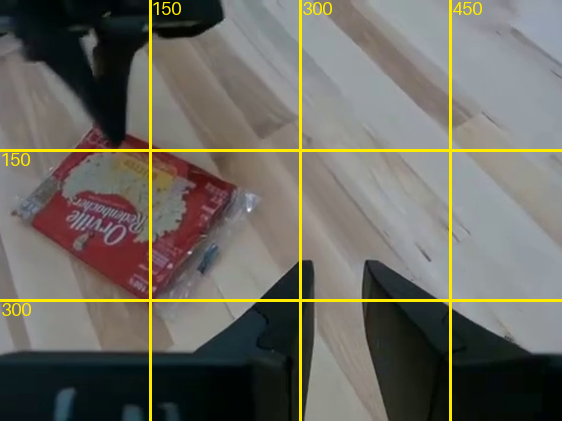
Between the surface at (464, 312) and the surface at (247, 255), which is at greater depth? the surface at (247, 255)
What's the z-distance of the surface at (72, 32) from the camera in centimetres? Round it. ~24 cm
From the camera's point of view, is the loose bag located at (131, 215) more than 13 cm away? yep
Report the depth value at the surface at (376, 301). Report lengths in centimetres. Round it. ~9 cm
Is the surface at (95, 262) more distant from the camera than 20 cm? yep
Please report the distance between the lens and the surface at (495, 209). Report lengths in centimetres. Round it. ~27 cm
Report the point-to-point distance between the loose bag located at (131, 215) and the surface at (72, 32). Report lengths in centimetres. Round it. ~13 cm
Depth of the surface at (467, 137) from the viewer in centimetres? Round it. ~31 cm
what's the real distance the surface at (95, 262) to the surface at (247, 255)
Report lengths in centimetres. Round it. ~12 cm
